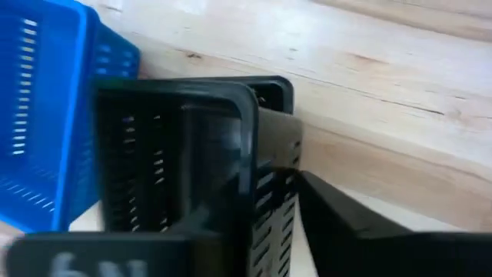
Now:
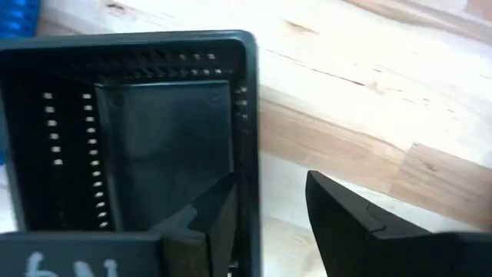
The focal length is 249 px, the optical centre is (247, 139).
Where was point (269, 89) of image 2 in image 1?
[334, 121]
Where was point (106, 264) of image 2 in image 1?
on the gripper
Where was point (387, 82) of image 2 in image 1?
[475, 109]
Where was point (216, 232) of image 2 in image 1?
on the gripper
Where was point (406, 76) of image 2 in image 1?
out of view
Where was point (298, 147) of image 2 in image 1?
[368, 178]
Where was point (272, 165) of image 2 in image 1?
hidden
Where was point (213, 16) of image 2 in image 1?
[279, 56]
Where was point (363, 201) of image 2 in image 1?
on the gripper
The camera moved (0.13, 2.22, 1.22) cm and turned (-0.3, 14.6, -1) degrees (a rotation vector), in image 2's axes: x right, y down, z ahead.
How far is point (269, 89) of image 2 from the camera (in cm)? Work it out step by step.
In image 1: (334, 121)
Lens distortion: small
With the camera's turn undone = (334, 121) rotated by (0.3, -14.6, 1) degrees = (268, 122)
Parallax in y = 122 - 89 = 33 px
Pixels from centre = 122 - 139 = -17 px
Depth = (focal length × move down - pixels from centre × move ahead) / parallax = (249 × 2.22 - (-17) × 1.22) / 33 = (552.78 - (-20.74)) / 33 = 573.52 / 33 = 17.4 cm
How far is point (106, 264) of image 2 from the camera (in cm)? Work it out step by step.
In image 1: it moves with the camera, so can't triangulate
Depth ≈ 3.5 cm
